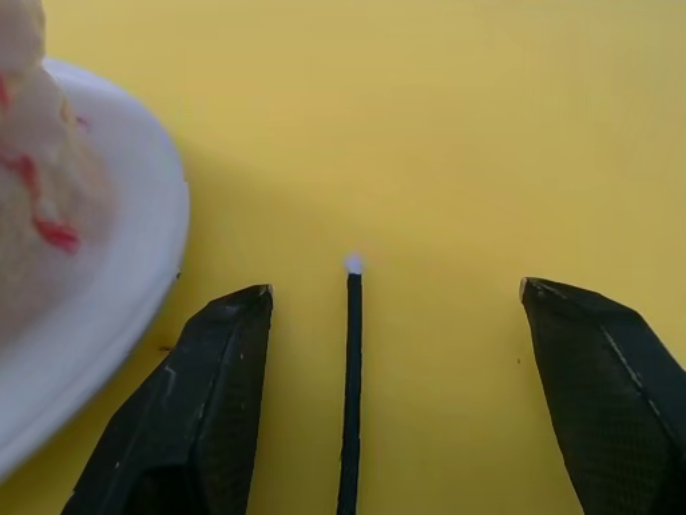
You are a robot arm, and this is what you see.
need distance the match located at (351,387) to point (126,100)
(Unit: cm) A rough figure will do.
8 centimetres

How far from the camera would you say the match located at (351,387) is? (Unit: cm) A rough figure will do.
Looks like 10 centimetres.

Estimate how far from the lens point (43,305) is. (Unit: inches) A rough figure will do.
Roughly 4 inches.

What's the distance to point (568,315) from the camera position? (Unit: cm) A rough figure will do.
Roughly 9 centimetres.

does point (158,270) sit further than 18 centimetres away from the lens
no

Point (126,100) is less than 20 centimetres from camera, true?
yes

